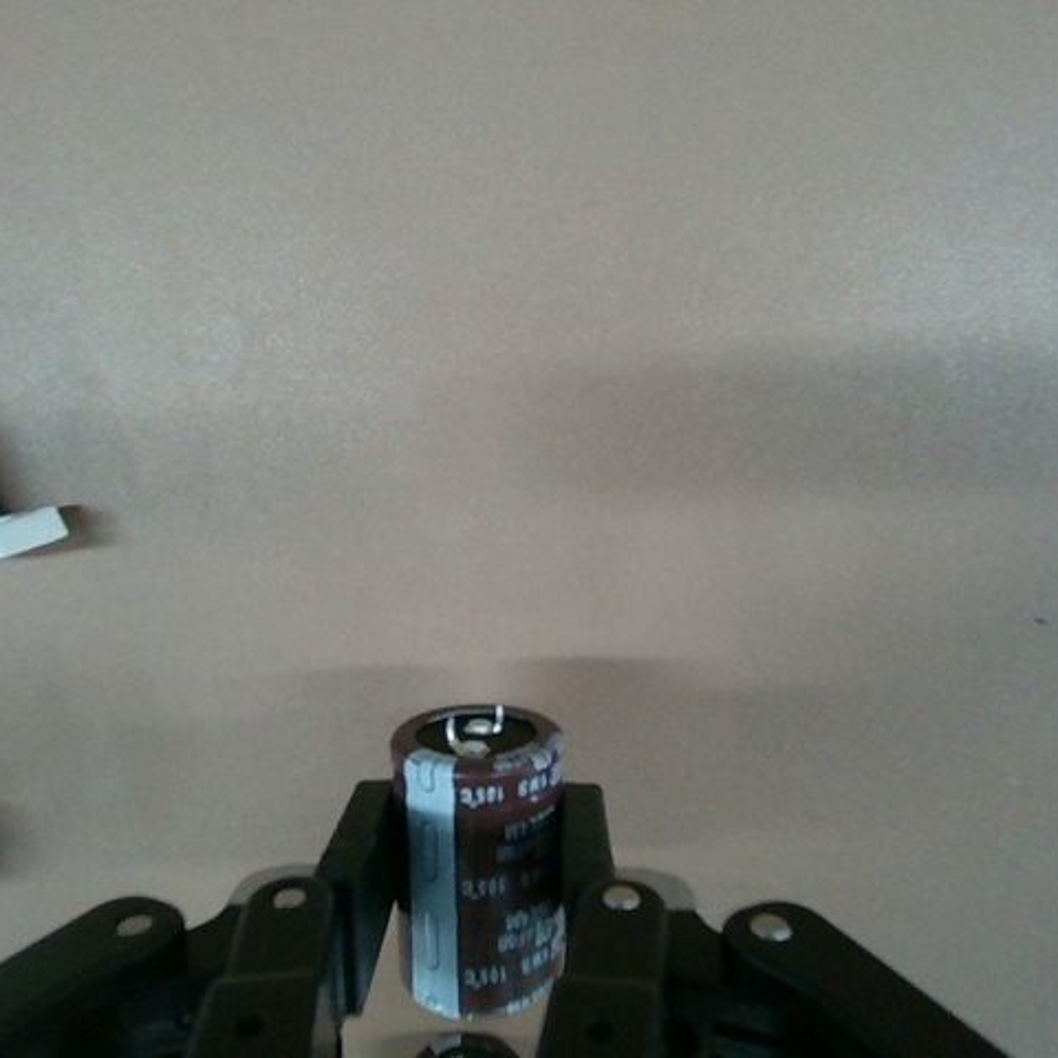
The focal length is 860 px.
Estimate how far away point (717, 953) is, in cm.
11.3
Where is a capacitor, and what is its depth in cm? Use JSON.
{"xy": [479, 849], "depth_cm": 14.2}
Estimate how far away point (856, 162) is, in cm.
18.0
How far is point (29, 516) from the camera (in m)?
0.187
